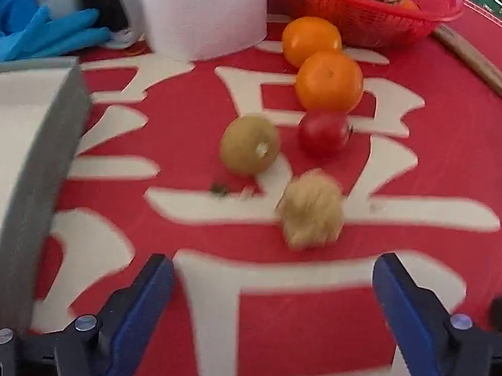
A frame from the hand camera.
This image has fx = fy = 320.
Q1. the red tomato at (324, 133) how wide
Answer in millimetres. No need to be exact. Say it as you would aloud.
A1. Twenty-five millimetres

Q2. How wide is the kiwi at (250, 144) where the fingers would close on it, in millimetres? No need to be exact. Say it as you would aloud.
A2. Twenty-five millimetres

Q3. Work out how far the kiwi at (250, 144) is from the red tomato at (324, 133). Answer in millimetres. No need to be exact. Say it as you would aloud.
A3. Thirty-seven millimetres

